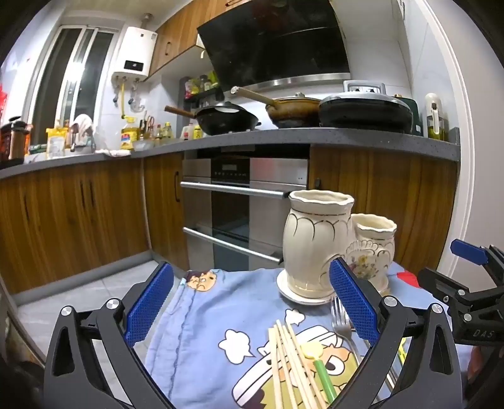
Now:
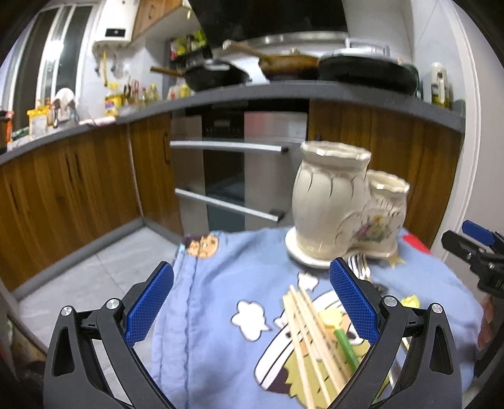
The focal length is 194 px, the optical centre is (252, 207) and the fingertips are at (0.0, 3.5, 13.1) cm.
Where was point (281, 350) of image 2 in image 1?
[260, 374]
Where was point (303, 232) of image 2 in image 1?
[291, 273]
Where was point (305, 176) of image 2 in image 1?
[292, 222]
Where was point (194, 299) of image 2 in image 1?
[188, 325]
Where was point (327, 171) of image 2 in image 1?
[310, 217]
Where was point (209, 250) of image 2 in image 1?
[207, 284]
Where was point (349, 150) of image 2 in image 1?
[334, 195]
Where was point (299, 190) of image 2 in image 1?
[287, 235]
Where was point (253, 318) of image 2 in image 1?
[238, 345]
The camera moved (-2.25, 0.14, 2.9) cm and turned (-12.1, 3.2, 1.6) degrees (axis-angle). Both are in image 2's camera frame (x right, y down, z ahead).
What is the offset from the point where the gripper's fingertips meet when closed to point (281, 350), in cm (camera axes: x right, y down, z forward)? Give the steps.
Match in image 1: (260, 374)
Lens distortion: too large to triangulate
Depth: about 14.0 cm
Right of the camera: about 2.6 cm
Down from the camera: about 12.9 cm
From the fingertips = (right, down, depth) - fingertips = (2.6, 12.9, 14.0) - (0.0, 3.5, 13.1) = (2.6, 9.4, 0.9) cm
Between the fingers? no
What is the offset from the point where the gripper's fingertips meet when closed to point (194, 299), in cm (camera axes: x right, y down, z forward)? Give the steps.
Match in image 1: (188, 325)
Lens distortion: too large to triangulate
Depth: about 18.5 cm
Right of the camera: about -6.2 cm
Down from the camera: about 9.9 cm
From the fingertips = (right, down, depth) - fingertips = (-6.2, 9.9, 18.5) - (0.0, 3.5, 13.1) = (-6.2, 6.4, 5.4) cm
Between the fingers? no
